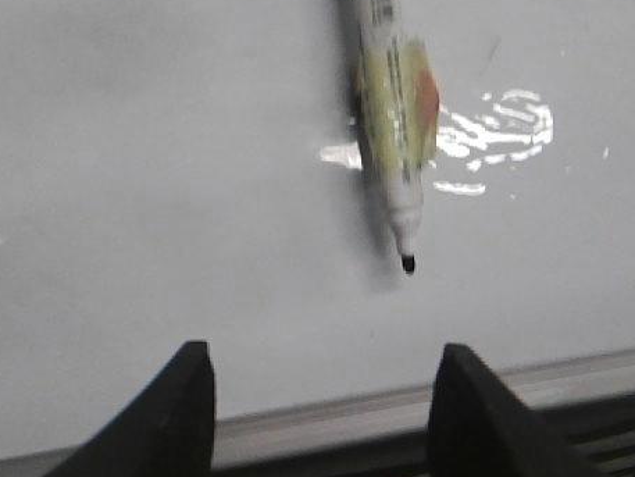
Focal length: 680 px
[request] How far is the spot at pixel [153, 28] from where the picture was taken, in mm?
[reply] 237 mm
[request] Is the camera more than 600 mm away from the spot at pixel [562, 417]?
[reply] no
[request] Any idea how far the spot at pixel [28, 335] is from the spot at pixel [153, 28], in mm?
[reply] 123 mm
[request] I'm wondering how far the spot at pixel [473, 376] is from the spot at pixel [587, 15]. Answer in mm.
[reply] 191 mm
[request] closer to camera: the spot at pixel [371, 278] or the spot at pixel [473, 376]?
[reply] the spot at pixel [473, 376]
[request] How far away from the viewer does the spot at pixel [28, 335] sit, in mm?
[reply] 261 mm
[request] Quick one: depth of the spot at pixel [587, 15], in mm?
[reply] 245 mm
[request] Checking: how far is the spot at pixel [275, 134] from the spot at pixel [371, 278], in mm?
[reply] 67 mm
